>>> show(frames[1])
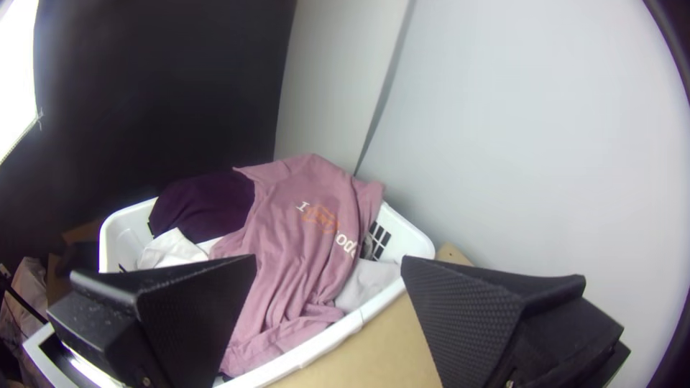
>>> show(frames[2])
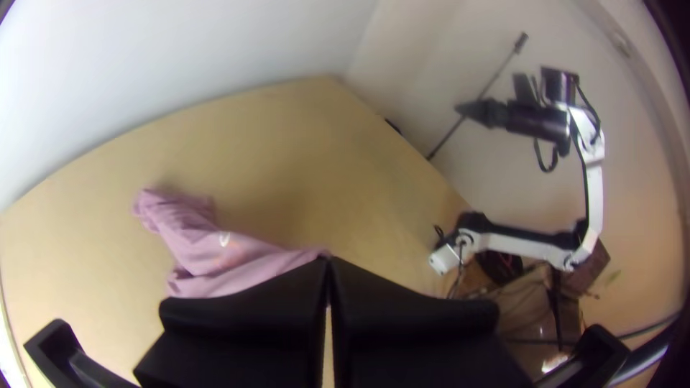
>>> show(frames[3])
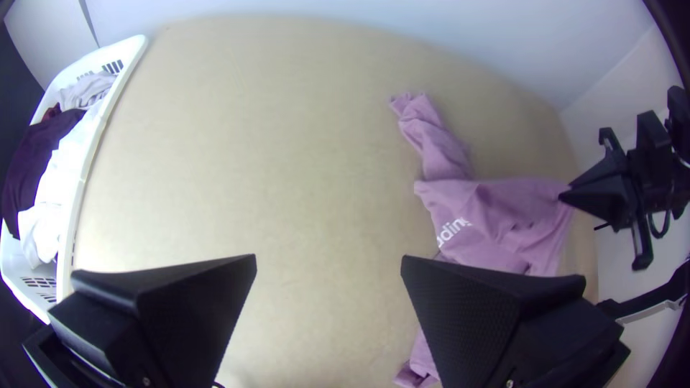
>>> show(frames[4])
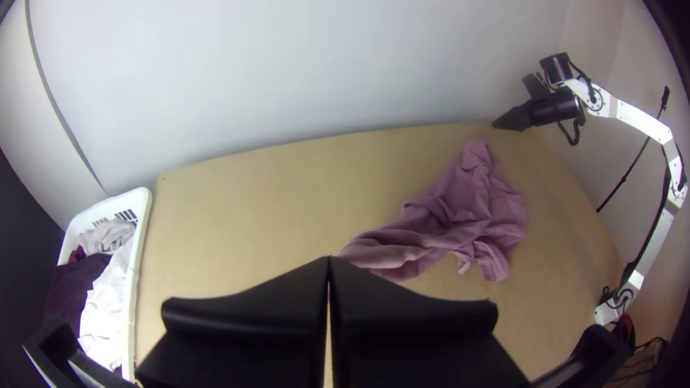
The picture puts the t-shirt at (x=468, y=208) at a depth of 452 millimetres.
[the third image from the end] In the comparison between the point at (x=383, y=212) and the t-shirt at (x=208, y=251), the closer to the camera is the t-shirt at (x=208, y=251).
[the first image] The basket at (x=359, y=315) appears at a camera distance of 309 millimetres.
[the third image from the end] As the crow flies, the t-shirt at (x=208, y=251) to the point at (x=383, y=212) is 383 millimetres.
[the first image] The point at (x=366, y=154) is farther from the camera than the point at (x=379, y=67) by 145 millimetres.
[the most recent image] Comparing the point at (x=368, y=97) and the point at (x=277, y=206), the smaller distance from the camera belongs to the point at (x=277, y=206).
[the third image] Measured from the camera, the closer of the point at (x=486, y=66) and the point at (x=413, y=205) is the point at (x=413, y=205).
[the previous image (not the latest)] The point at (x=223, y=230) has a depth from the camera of 260 millimetres.
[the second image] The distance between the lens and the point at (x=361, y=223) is 522 millimetres.
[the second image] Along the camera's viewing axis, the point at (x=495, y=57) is 1144 millimetres out.
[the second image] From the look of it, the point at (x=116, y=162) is 385 millimetres from the camera.
